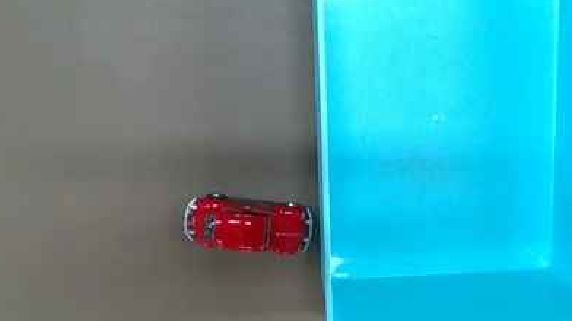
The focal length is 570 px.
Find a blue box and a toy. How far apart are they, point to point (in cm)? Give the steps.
Blue box: pixel (480, 37), depth ≈ 50.6 cm
Toy: pixel (221, 222), depth ≈ 49.2 cm
Gap in the image plane ≈ 28.5 cm
Depth gap = 50.6 - 49.2 = 1.4 cm
Total distance = √(gap in the image plane² + depth gap²) = √(28.5² + 1.4²) = 28.5 cm
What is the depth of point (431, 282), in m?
0.525
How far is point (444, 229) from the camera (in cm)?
53.3
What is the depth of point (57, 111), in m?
0.513
